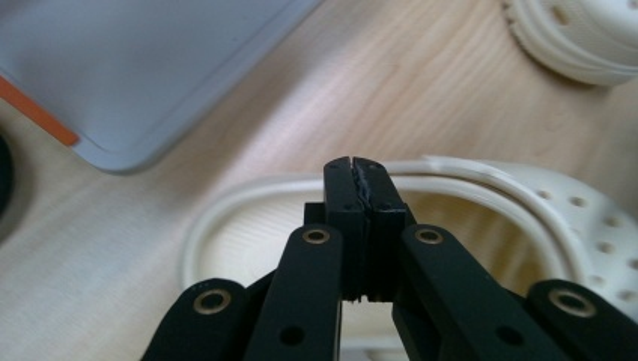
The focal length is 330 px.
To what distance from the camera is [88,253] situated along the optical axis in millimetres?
170

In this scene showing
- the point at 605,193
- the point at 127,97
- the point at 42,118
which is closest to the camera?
the point at 42,118

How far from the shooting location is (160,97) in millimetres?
190

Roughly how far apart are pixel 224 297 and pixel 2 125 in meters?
0.196

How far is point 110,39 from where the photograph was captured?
0.191m

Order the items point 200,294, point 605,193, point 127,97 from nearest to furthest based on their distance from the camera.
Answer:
point 200,294, point 127,97, point 605,193

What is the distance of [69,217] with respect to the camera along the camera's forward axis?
6.75 inches

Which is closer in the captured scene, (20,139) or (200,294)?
(200,294)

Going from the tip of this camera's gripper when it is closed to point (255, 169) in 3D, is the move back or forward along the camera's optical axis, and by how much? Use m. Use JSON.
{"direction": "forward", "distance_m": 0.091}

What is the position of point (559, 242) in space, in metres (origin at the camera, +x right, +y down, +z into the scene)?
(0.104, 0.027, 0.141)

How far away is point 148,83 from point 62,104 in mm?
45

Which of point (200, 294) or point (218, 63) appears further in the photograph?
point (218, 63)

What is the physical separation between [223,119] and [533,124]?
0.245 meters

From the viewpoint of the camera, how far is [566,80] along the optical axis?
289mm

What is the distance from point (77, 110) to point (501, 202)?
21.9 centimetres

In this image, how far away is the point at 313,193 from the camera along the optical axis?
20.6 centimetres

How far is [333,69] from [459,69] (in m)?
0.107

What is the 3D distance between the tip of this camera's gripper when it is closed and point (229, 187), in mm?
105

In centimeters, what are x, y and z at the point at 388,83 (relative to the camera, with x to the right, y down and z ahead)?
(5.2, -7.2, 24.1)

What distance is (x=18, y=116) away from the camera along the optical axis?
0.176 metres

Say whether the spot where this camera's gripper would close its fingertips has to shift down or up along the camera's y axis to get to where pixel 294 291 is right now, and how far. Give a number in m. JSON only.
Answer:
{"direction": "down", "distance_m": 0.018}

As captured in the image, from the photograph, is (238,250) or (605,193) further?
(605,193)

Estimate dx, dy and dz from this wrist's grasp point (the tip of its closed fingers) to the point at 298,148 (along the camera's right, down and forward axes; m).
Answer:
(-0.023, -0.023, 0.101)

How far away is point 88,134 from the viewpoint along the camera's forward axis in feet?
0.573

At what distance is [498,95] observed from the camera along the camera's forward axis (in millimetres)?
265

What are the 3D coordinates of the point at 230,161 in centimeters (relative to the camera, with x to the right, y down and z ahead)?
(-5.4, -1.2, 19.9)
